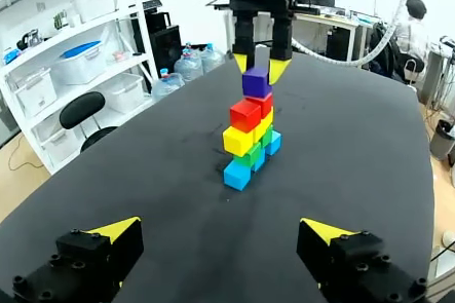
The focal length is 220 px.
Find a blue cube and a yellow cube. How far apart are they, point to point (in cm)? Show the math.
Blue cube: pixel (235, 174), depth ≈ 31.2 cm
Yellow cube: pixel (237, 142), depth ≈ 28.3 cm
Gap across the image ≈ 4.6 cm
Depth gap = 31.2 − 28.3 = 2.9 cm
Total distance = √(gap across the image² + depth gap²) = √(4.6² + 2.9²) = 5.4 cm
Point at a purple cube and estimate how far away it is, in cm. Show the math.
Position in the image: (256, 85)
Edge pixels: (256, 67), (256, 97)
Size in the image = 97 − 67 = 30 px
Real size ≈ 3.9 cm
Distance from the camera = focal length × real size ÷ size in the image = 220 × 3.9 ÷ 30 = 28.6 cm
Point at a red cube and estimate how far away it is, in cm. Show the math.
Position in the image: (244, 112)
Edge pixels: (230, 108), (259, 122)
Size in the image = √((259 − 230)² + (122 − 108)²) = 32 px
Real size ≈ 4.4 cm
Distance from the camera = focal length × real size ÷ size in the image = 220 × 4.4 ÷ 32 = 30.3 cm
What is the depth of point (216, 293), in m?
0.209
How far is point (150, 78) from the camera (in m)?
1.800
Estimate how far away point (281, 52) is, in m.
0.231
